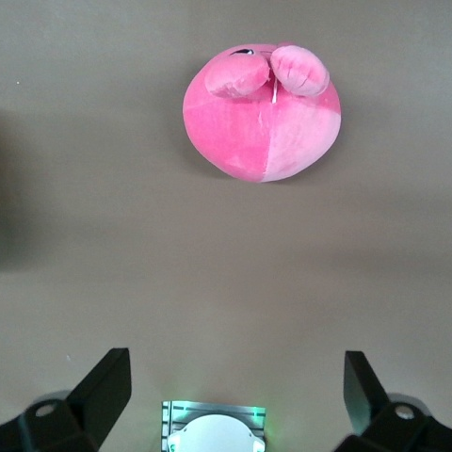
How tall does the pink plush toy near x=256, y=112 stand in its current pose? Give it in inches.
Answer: 7 inches
